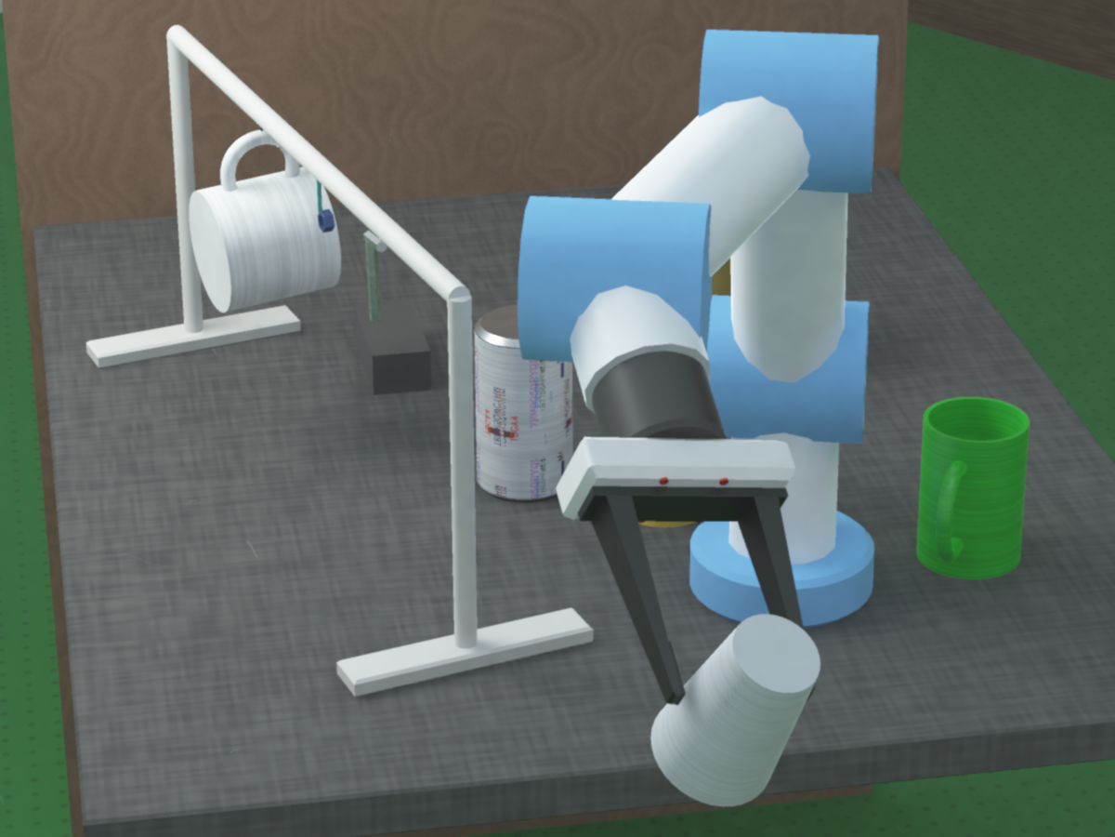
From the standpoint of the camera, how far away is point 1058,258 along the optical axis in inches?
164.38

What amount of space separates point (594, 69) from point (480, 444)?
58.1cm

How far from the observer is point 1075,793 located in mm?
2999

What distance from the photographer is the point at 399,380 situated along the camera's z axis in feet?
7.57

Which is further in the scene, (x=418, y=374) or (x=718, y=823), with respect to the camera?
(x=718, y=823)

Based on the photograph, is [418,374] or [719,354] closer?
[719,354]

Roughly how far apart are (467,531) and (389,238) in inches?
7.29

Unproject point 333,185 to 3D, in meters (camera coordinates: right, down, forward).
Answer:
(-0.143, -0.148, 2.008)

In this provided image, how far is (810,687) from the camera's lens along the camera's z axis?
5.011ft

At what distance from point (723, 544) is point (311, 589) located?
0.27 m

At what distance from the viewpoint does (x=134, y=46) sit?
2554 millimetres

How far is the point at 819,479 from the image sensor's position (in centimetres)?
197.9

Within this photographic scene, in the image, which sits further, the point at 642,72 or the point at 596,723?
the point at 642,72

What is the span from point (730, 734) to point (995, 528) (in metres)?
0.55

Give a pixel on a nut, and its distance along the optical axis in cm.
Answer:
(326, 220), 205.7 cm

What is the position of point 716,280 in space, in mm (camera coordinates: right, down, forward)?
(115, -100, 2276)

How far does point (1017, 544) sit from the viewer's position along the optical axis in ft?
6.76

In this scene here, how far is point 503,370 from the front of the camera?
2109mm

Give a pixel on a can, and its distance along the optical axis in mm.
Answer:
(519,414), 2120 mm
